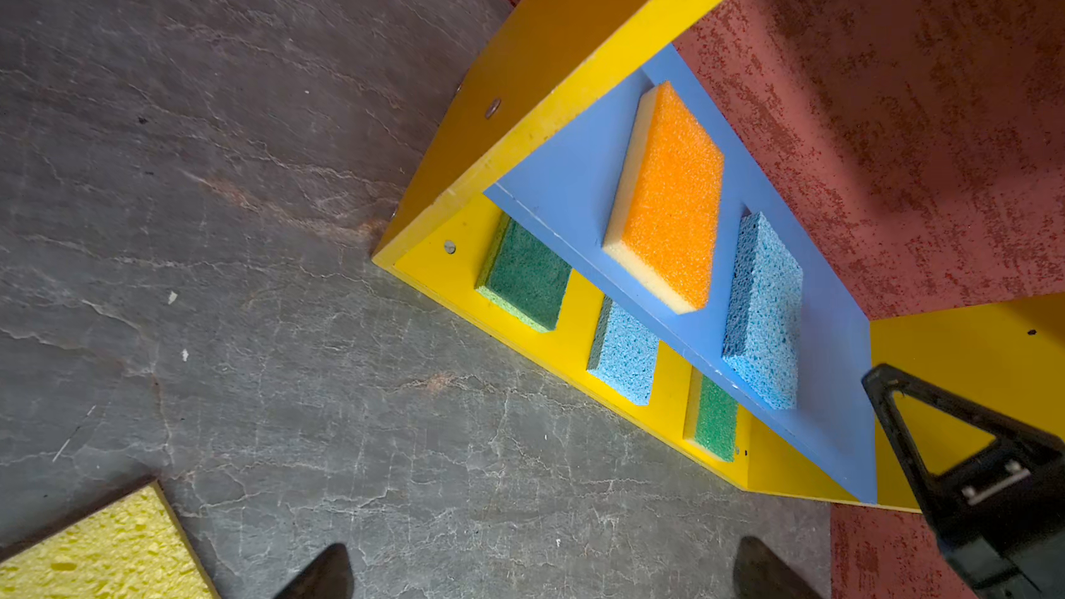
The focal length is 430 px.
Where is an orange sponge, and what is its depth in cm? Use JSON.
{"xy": [659, 240], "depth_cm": 23.0}
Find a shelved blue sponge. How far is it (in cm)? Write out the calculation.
Pixel: (764, 300)
Opposite edges: (758, 394), (767, 221)
Apparent span = √((767 − 758)² + (394 − 221)²) = 173 px
Physical span ≈ 12.7 cm
Depth = focal length × physical span ÷ apparent span = 430 × 12.7 ÷ 173 = 31.6 cm
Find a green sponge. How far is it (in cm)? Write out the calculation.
Pixel: (524, 274)
Opposite edges: (489, 252), (562, 299)
Apparent span = √((562 − 489)² + (299 − 252)²) = 87 px
Physical span ≈ 7.1 cm
Depth = focal length × physical span ÷ apparent span = 430 × 7.1 ÷ 87 = 35.1 cm
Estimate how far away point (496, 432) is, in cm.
33.5
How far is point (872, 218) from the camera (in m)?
0.554
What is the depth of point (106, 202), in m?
0.216
